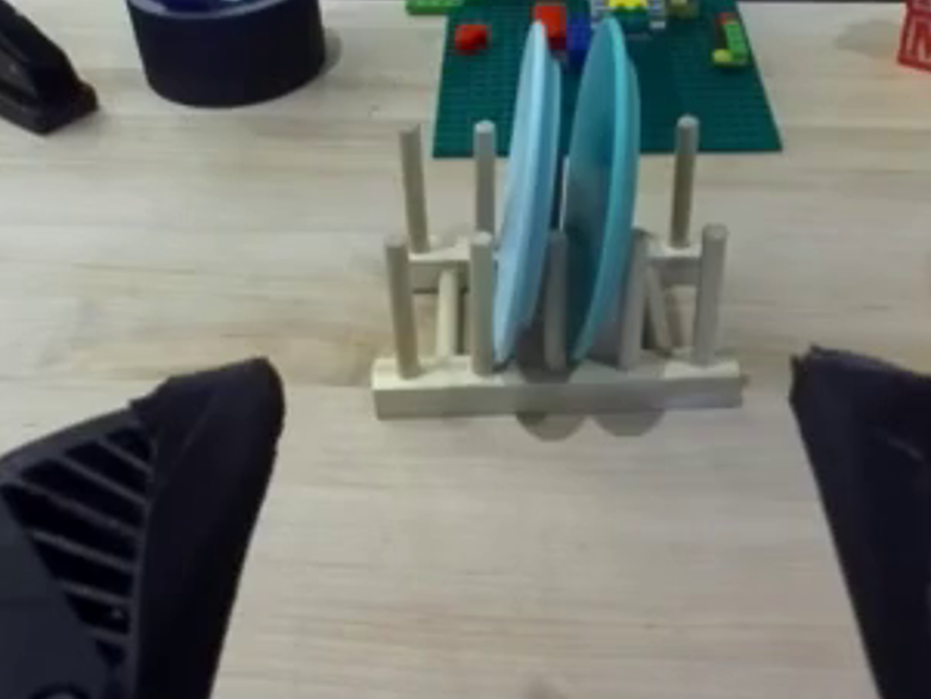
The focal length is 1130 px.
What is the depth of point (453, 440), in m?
0.39
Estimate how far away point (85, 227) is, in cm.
48.4
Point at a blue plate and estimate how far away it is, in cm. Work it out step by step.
Pixel: (601, 159)
Edge pixels: (588, 352), (612, 21)
Span in pixels = sqrt((612 - 588)^2 + (352 - 21)^2) = 332 px
Physical span ≈ 10.4 cm
Depth = focal length * physical span / span in pixels = 1130 * 10.4 / 332 = 35.4 cm
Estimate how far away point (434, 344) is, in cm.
42.0
